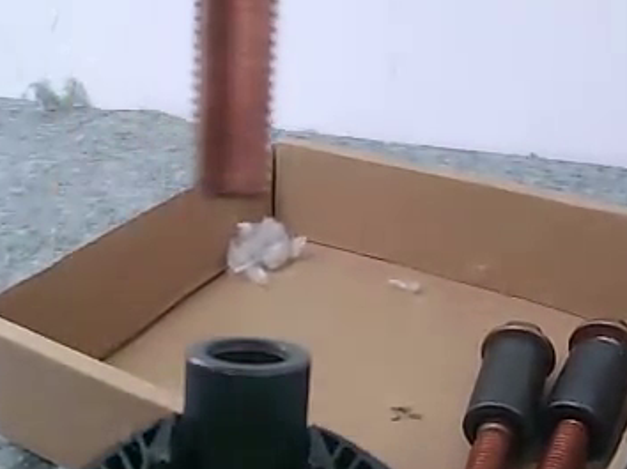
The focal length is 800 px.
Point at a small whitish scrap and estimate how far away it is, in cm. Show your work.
Location: (261, 248)
Endpoints: (251, 279), (277, 222)
Size in the image = sqrt((277 - 251)^2 + (279 - 222)^2) = 63 px
Actual size ≈ 2.6 cm
Depth = focal length * actual size / size in the image = 800 * 2.6 / 63 = 33.0 cm
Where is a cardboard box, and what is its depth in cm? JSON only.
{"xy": [162, 275], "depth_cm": 28.4}
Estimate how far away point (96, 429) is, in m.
0.20
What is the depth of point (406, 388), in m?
0.25
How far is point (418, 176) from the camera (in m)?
0.30
